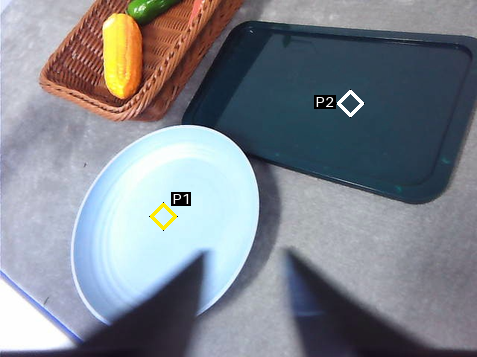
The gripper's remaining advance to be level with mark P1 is 20 centimeters.
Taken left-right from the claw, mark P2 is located 10 centimeters to the right.
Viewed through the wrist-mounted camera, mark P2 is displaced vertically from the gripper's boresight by 2 centimeters up.
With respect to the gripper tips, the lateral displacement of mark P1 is 8 centimeters to the left.
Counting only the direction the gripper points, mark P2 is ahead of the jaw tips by 21 centimeters.
